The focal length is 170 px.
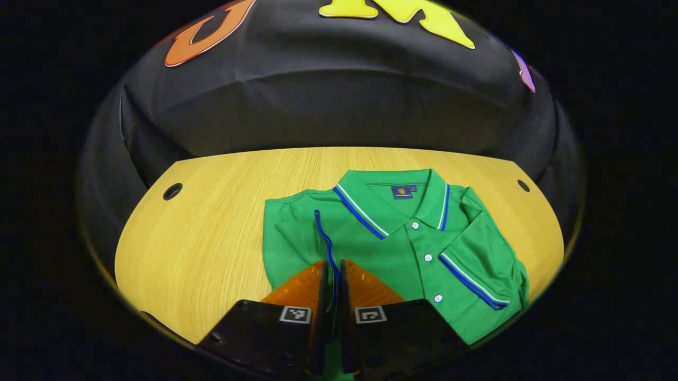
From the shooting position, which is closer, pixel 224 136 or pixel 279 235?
pixel 279 235

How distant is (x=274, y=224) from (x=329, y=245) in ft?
0.231

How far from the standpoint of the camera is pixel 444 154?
12.06 inches

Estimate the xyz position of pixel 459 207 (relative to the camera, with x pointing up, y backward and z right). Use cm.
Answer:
(-2.2, -18.9, 16.8)

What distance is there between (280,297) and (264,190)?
187mm

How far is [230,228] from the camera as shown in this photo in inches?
6.94

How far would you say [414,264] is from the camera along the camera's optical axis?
0.450ft

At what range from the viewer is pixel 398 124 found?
0.289 meters

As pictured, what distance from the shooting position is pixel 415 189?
0.224 metres

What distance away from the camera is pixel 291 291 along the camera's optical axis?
8.5 cm

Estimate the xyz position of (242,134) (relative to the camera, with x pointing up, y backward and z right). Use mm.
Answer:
(140, -296, -199)

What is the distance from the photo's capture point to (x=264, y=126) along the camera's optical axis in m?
0.288

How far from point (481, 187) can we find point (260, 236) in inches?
14.04

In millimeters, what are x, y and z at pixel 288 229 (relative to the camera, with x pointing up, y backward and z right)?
(-45, -176, -53)

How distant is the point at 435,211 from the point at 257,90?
0.364m

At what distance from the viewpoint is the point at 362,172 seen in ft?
0.798

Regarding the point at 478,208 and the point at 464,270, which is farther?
the point at 478,208

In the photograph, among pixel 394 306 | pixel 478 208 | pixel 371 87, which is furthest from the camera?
pixel 371 87

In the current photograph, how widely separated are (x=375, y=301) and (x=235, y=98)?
0.388 m

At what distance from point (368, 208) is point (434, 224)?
0.273 ft

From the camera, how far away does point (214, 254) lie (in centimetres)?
14.4

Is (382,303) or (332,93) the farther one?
(332,93)

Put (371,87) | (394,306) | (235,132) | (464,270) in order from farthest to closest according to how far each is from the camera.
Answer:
(235,132)
(371,87)
(464,270)
(394,306)
